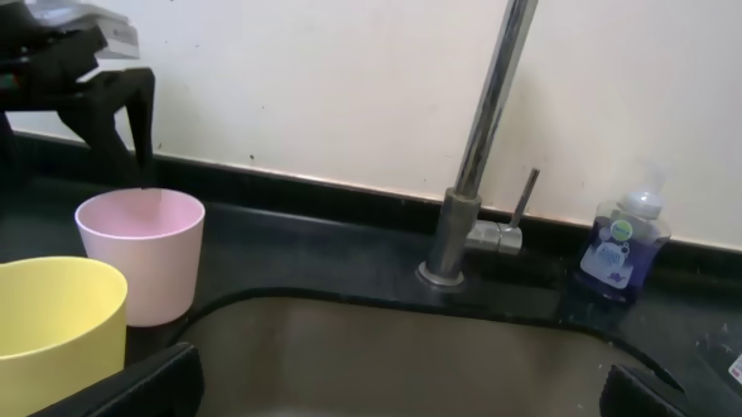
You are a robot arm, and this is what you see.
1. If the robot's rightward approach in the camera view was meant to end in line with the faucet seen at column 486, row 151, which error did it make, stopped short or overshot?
Stopped short
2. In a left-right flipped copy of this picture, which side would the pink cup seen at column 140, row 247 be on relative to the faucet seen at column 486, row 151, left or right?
Right
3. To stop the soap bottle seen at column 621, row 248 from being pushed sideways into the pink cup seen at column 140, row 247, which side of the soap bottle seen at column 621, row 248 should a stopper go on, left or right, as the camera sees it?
Left
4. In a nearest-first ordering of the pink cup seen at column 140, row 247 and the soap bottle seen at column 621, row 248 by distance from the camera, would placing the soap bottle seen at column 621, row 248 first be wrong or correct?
Wrong
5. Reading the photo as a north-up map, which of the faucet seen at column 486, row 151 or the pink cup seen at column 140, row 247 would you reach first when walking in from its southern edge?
The pink cup
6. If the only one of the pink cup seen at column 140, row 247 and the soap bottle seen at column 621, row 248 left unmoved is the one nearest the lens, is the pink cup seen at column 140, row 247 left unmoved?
Yes
